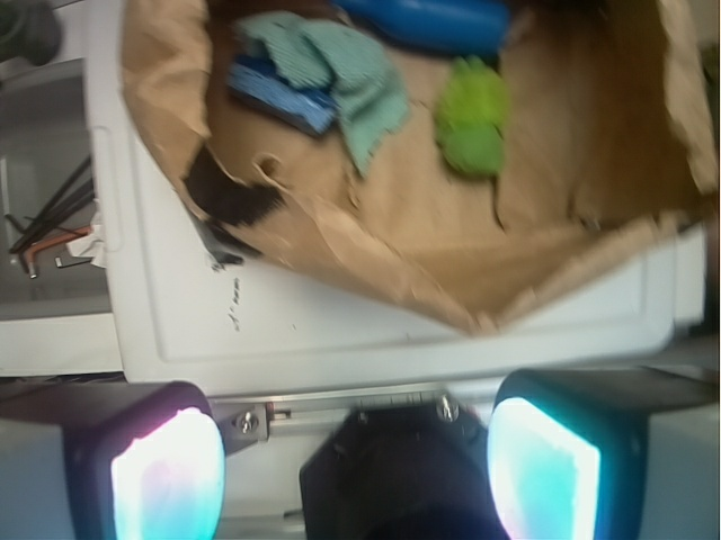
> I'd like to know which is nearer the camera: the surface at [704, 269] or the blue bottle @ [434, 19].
blue bottle @ [434, 19]
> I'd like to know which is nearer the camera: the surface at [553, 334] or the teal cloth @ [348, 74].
teal cloth @ [348, 74]
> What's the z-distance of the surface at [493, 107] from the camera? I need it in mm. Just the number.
200
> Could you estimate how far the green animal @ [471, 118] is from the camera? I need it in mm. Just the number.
201
